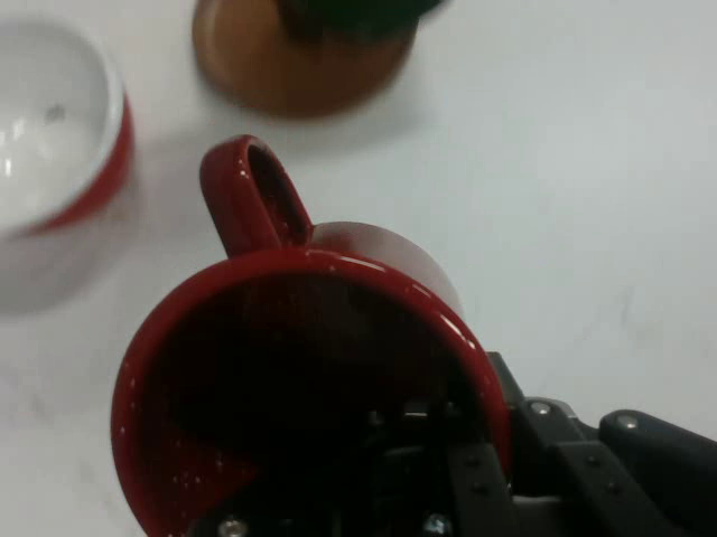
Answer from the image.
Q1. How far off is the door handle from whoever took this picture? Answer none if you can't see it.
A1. none

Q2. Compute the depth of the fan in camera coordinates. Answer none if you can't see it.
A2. none

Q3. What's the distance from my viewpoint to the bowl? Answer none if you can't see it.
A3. 43.6 cm

